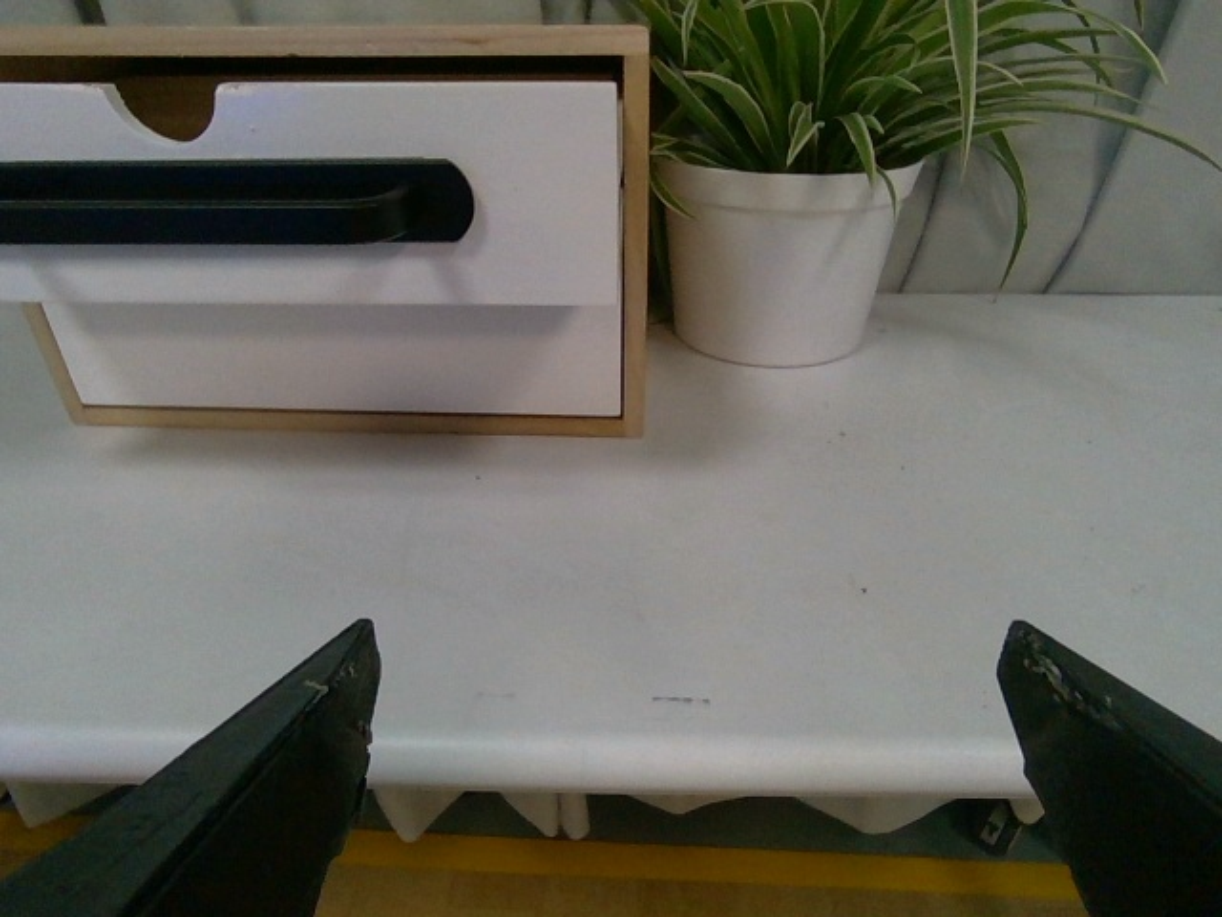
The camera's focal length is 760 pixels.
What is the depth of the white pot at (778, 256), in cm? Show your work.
True size ≈ 14.0 cm
Edge pixels: (670, 261), (878, 274)
Size in pixels = √((878 − 670)² + (274 − 261)²) = 208 px
Depth = focal length × true size ÷ size in pixels = 760 × 14.0 ÷ 208 = 51.2 cm
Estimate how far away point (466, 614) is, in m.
0.32
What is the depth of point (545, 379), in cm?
42.7
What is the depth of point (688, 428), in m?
0.46
